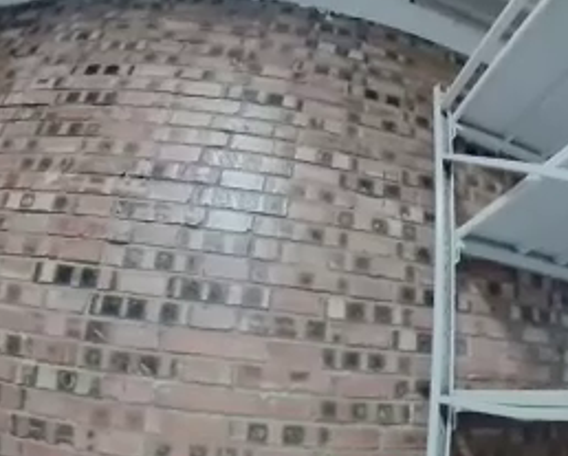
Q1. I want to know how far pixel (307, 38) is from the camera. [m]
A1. roughly 1.177 meters

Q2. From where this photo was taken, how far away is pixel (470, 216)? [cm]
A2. roughly 91.6 centimeters

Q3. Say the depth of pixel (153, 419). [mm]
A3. roughly 643 millimeters

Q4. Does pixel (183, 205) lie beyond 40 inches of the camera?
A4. no

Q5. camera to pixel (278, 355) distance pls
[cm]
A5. roughly 71.3 centimeters

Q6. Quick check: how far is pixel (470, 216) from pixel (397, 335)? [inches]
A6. roughly 17.8 inches

